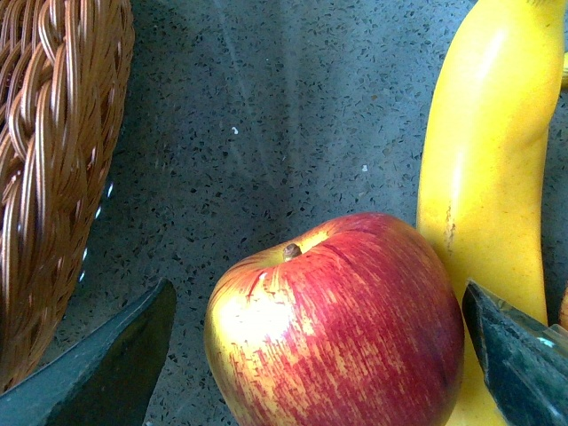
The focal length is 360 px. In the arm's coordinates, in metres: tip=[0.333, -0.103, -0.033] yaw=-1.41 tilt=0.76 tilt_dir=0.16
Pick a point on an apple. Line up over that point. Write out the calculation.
Apple: pixel (337, 320)
Spot straight below the gripper: (314, 292)
Error right in the picture ≈ 0.002 m
Error up in the picture ≈ -0.006 m
Picture right, in the arm's axes = (cos(yaw), sin(yaw)) = (cos(-1.41), sin(-1.41)) = (0.160, -0.987)
Picture up, in the arm's axes = (-sin(yaw), cos(yaw)) = (0.987, 0.160)
Move = error right × picture right + error up × picture up = 0.002 × (0.160, -0.987) + (-0.006) × (0.987, 0.160) = (-0.006, -0.003) m
Goal = tip + move = (0.333, -0.103) + (-0.006, -0.003) = (0.327, -0.106) m
Length of the move = √((-0.006)² + (-0.003)²) = 0.007 m
Lined up before moving (within 0.02 m)? 0.007 < 0.02, so yes
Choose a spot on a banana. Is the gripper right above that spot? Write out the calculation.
Banana: pixel (493, 177)
Spot straight below the gripper: (314, 292)
Error right in the picture ≈ 0.057 m
Error up in the picture ≈ 0.037 m
Picture right, in the arm's axes = (cos(yaw), sin(yaw)) = (cos(-1.41), sin(-1.41)) = (0.160, -0.987)
Picture up, in the arm's axes = (-sin(yaw), cos(yaw)) = (0.987, 0.160)
Move = error right × picture right + error up × picture up = 0.057 × (0.160, -0.987) + 0.037 × (0.987, 0.160) = (0.046, -0.050) m
Goal = tip + move = (0.333, -0.103) + (0.046, -0.050) = (0.379, -0.153) m
Length of the move = √(0.046² + (-0.050)²) = 0.068 m
Lined up (within 0.02 m)? 0.068 ≥ 0.02, so no
